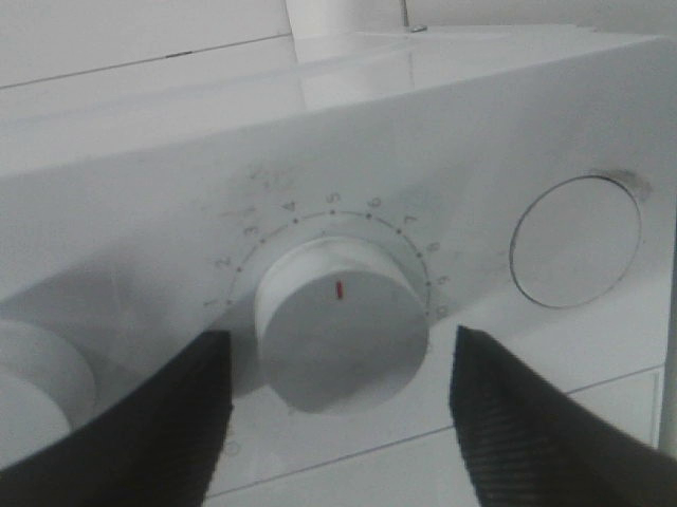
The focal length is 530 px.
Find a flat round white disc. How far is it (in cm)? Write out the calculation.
Location: (577, 243)
Edge pixels: (514, 282), (636, 202)
Apparent span = sqrt((636 - 514)^2 + (282 - 202)^2) = 146 px
Actual span: about 3.6 cm
Distance = focal length * actual span / apparent span = 530 * 3.6 / 146 = 13.1 cm
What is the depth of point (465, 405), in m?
0.11
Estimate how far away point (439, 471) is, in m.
0.16
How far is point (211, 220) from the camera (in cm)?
11.5
